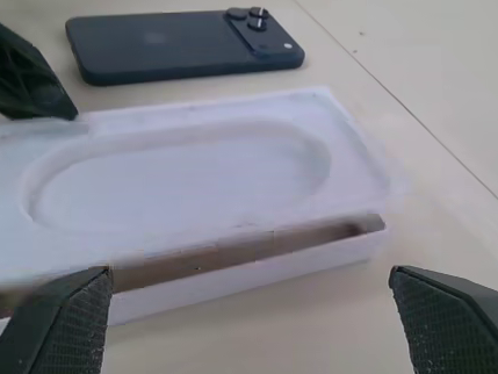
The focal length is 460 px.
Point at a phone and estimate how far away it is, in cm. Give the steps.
Pixel: (154, 47)
Opposite edges: (73, 52), (290, 38)
Size in pixels = sqrt((290 - 73)^2 + (52 - 38)^2) = 217 px
True size ≈ 16.0 cm
Depth = focal length * true size / size in pixels = 460 * 16.0 / 217 = 33.9 cm
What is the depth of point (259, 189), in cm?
19.7
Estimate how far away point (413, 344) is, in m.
0.093
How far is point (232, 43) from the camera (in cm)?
33.5
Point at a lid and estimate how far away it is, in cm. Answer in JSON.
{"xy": [106, 187], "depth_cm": 19.1}
